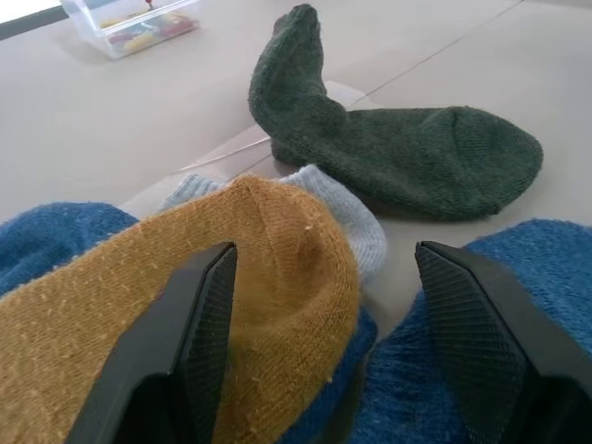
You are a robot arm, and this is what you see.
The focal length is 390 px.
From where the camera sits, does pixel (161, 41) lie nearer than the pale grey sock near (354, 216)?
No.

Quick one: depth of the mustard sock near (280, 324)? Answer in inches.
3.5 inches.

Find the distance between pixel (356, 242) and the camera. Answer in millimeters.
130 millimeters.

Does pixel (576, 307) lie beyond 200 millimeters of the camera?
No.

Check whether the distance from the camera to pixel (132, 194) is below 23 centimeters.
Yes.

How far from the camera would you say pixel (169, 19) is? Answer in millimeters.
349 millimeters.

